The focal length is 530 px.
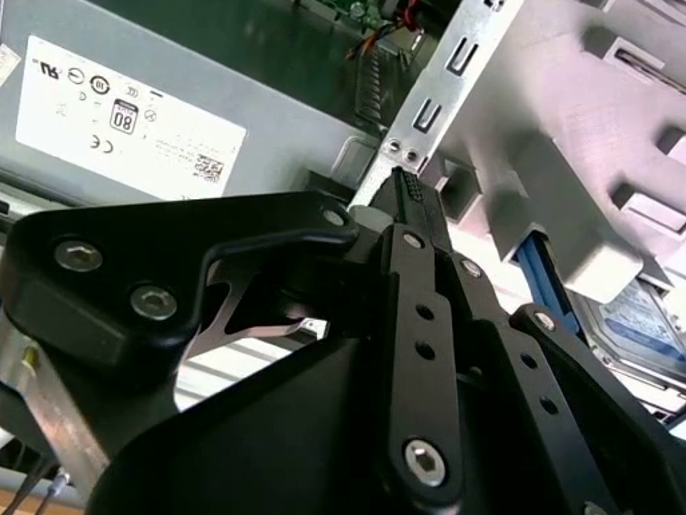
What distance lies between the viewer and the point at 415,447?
68 millimetres

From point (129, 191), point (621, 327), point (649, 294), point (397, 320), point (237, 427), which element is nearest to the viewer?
point (237, 427)

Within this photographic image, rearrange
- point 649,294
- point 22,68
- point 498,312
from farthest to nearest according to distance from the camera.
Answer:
point 649,294 → point 22,68 → point 498,312

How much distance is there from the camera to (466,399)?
0.092 meters

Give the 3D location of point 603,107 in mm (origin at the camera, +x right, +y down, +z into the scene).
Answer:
(169, -97, 332)

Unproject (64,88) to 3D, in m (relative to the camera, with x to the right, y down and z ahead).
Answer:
(-0.099, -0.060, 0.189)

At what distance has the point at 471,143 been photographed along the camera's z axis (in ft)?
1.155

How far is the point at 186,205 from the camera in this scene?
0.100 m

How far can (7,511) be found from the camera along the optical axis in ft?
1.648

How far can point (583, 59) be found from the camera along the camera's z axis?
1.037ft

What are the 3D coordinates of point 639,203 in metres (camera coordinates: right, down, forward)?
(0.208, -0.037, 0.359)

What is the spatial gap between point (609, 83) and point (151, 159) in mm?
279

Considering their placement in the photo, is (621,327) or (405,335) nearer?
(405,335)

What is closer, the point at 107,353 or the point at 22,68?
the point at 107,353

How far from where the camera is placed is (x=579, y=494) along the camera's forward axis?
0.229 ft

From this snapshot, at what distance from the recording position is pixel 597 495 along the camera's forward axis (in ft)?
0.233

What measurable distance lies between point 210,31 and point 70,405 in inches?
6.62

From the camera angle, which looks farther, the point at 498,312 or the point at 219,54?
the point at 219,54

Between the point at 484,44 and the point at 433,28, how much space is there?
2.0cm

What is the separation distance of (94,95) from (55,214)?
0.409ft

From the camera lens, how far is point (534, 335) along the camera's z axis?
11.5cm
